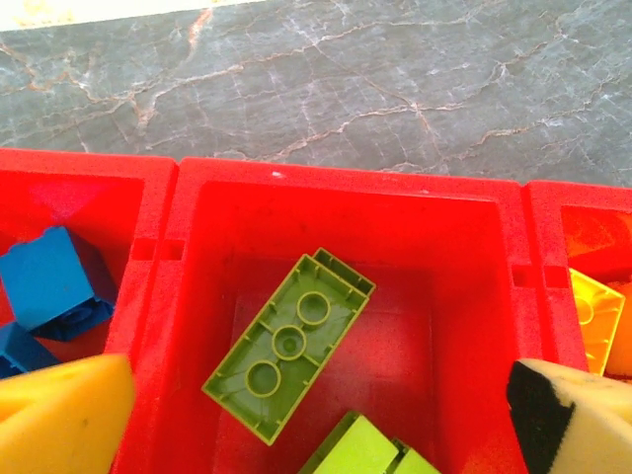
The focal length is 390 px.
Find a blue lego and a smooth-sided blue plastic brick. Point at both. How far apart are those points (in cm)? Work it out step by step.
Blue lego: pixel (60, 288), depth ≈ 16.3 cm
Smooth-sided blue plastic brick: pixel (23, 355), depth ≈ 14.5 cm
Gap across the image ≈ 2.3 cm
Depth gap = 16.3 − 14.5 = 1.8 cm
Distance = √(gap across the image² + depth gap²) = √(2.3² + 1.8²) = 2.9 cm
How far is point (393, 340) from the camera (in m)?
0.19
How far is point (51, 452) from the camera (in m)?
0.07
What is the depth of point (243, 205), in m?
0.14
